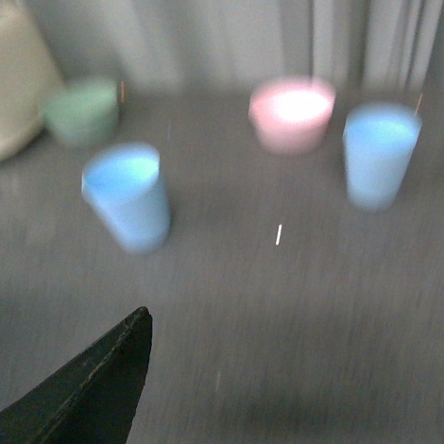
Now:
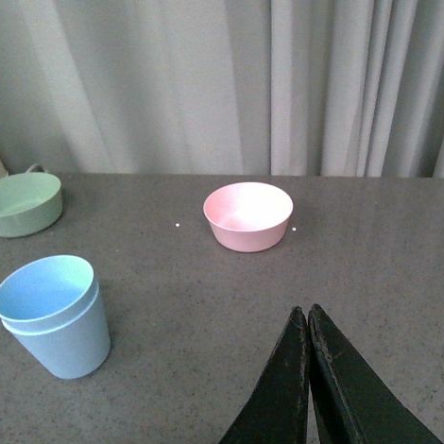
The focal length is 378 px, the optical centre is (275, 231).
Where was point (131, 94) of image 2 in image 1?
out of view
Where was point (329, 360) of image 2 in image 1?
on the gripper
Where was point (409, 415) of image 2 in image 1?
on the gripper
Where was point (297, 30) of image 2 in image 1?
out of view
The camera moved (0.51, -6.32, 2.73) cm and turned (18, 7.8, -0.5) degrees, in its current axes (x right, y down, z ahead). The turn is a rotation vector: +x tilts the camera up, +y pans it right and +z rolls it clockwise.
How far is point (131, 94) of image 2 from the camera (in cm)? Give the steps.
Same point in image 1: out of view, so can't triangulate
Depth by eye ≈ 61.4 cm
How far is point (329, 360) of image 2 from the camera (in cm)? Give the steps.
Same point in image 1: it moves with the camera, so can't triangulate
Depth by eye ≈ 7.6 cm
